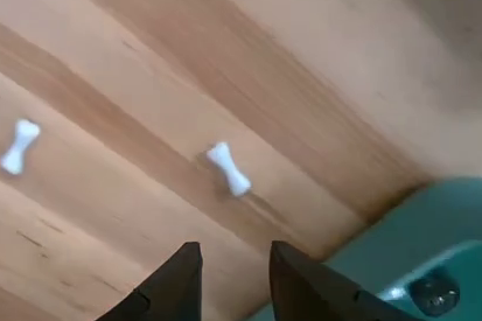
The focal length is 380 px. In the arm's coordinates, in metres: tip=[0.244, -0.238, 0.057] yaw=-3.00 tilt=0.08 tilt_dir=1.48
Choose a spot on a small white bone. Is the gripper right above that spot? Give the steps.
Small white bone: at (218, 153)
Where the gripper would land: (231, 172)
Offset right in the picture ≈ -0.006 m
Offset up in the picture ≈ 0.009 m
Picture right, in the arm's axes = (cos(yaw), sin(yaw)) = (cos(-3.00), sin(-3.00)) = (-0.990, -0.141)
Picture up, in the arm's axes = (-sin(yaw), cos(yaw)) = (0.141, -0.990)
Move = offset right × picture right + offset up × picture up = -0.006 × (-0.990, -0.141) + 0.009 × (0.141, -0.990) = (0.007, -0.008) m
Target = tip + move = (0.244, -0.238) + (0.007, -0.008) = (0.251, -0.246) m
Length of the move = √(0.007² + (-0.008)²) = 0.011 m
Lined up (within 0.02 m)? 0.011 < 0.02, so yes
